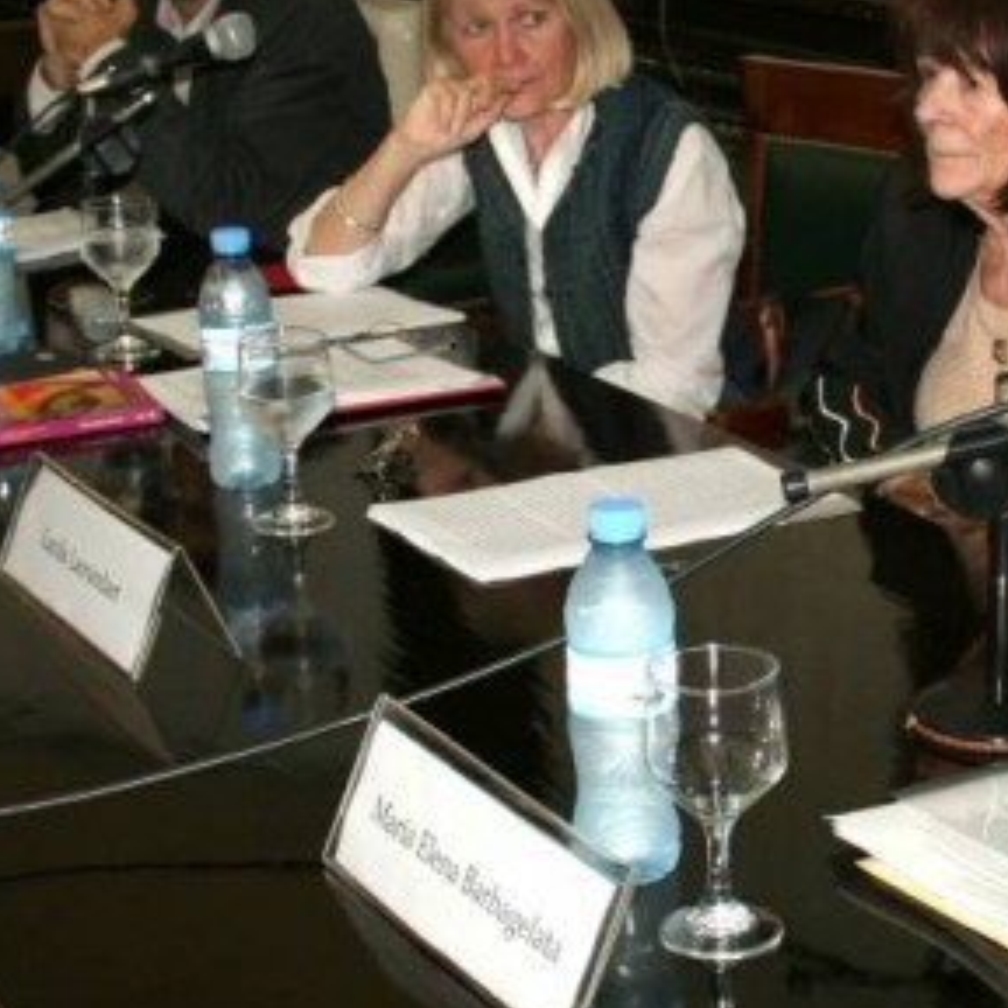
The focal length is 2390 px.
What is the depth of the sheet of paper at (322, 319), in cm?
268.0
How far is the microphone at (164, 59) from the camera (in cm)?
270.1
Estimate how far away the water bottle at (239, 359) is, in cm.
208.8
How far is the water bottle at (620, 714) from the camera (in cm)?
132.7
